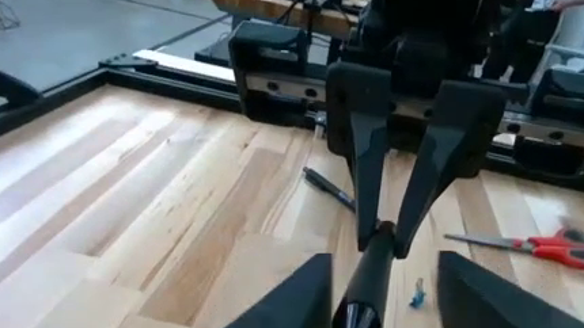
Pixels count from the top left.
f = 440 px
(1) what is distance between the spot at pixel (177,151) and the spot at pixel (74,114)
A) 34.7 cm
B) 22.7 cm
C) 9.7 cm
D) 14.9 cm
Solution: D) 14.9 cm
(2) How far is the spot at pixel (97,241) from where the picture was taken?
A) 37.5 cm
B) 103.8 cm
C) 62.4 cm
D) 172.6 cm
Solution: A) 37.5 cm
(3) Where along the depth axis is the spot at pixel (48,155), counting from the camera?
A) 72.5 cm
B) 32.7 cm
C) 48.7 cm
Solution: C) 48.7 cm
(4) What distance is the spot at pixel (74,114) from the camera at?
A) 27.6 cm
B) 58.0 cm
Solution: B) 58.0 cm
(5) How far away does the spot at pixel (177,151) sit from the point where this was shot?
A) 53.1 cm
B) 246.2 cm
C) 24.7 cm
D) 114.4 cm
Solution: A) 53.1 cm
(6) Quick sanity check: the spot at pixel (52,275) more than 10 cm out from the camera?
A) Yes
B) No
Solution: A) Yes
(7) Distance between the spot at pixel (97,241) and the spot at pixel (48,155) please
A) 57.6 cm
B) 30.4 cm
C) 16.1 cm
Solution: C) 16.1 cm
